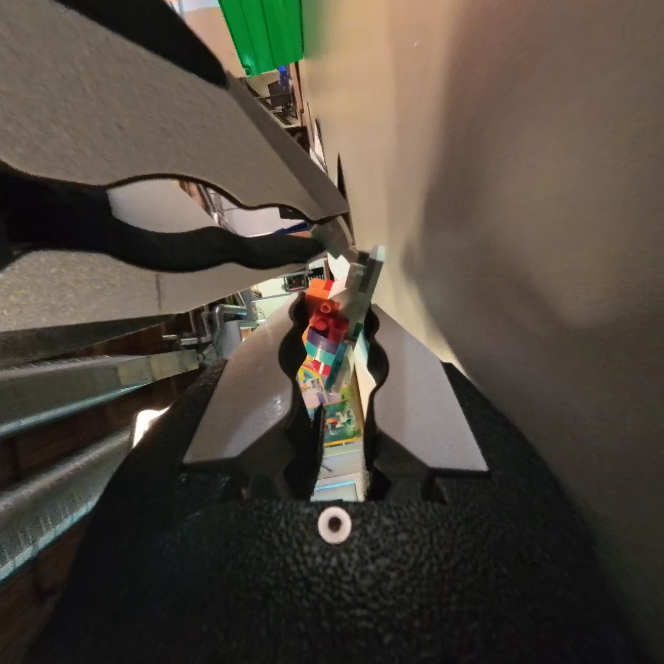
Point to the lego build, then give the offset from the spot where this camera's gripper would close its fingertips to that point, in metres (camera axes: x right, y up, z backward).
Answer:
(335, 320), offset (0.002, -0.010, 0.024)

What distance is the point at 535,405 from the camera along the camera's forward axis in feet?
0.213

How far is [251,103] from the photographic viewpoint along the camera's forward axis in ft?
0.200

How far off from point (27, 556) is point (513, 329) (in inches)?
107.53

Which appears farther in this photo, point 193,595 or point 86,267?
point 86,267

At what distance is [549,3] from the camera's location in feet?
0.148

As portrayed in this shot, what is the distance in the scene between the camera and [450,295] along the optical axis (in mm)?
97

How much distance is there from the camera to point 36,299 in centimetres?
6.3

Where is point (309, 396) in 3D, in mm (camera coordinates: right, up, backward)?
(-49, -139, -597)

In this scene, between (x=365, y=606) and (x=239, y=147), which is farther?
(x=239, y=147)

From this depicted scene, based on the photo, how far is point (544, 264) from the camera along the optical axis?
0.182ft

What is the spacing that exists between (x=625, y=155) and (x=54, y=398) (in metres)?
2.956

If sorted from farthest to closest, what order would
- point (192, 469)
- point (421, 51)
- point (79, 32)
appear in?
point (421, 51) > point (192, 469) > point (79, 32)

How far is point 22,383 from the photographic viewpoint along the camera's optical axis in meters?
1.875

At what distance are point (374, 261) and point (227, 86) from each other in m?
0.070

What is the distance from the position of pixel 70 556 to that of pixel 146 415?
3178 mm

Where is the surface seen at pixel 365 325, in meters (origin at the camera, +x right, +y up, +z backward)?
(0.015, 0.003, -0.131)

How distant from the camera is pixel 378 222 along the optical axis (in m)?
0.176
